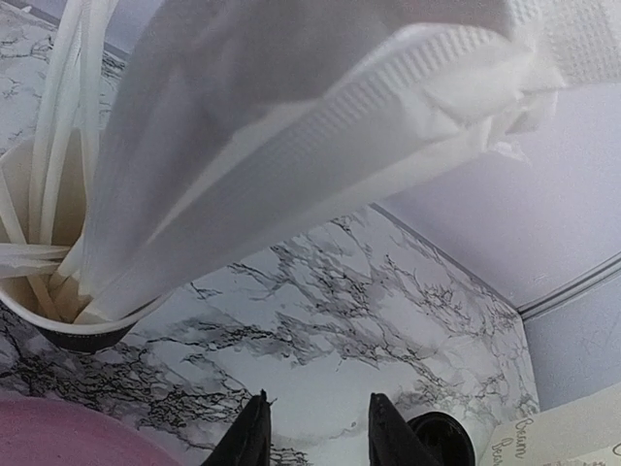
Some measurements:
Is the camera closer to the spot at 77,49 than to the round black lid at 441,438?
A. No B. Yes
B.
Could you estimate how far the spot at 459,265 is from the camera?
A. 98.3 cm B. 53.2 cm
B.
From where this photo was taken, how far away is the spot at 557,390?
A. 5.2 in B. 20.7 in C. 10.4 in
B.
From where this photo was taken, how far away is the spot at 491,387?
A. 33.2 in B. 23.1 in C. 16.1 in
C.
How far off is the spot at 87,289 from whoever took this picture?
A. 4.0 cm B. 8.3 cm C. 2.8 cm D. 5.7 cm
B.
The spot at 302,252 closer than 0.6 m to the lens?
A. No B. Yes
B.
